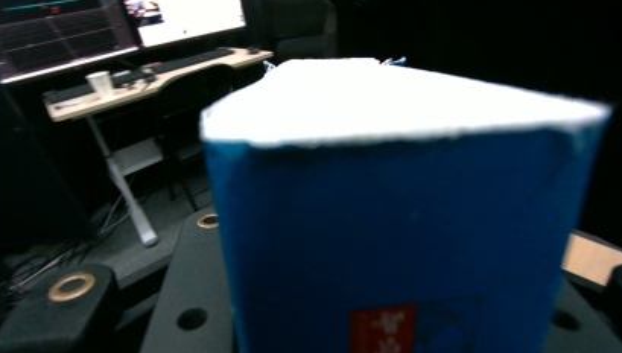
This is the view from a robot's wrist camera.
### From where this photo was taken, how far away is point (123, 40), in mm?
The depth is 1653 mm.

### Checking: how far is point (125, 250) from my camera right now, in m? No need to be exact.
1.67 m.

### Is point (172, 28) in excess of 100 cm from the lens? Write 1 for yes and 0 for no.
1

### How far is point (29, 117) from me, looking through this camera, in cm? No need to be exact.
Around 129 cm.

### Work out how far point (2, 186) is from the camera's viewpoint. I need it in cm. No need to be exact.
The depth is 141 cm.

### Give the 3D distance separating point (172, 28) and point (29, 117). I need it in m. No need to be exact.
roughly 0.82 m

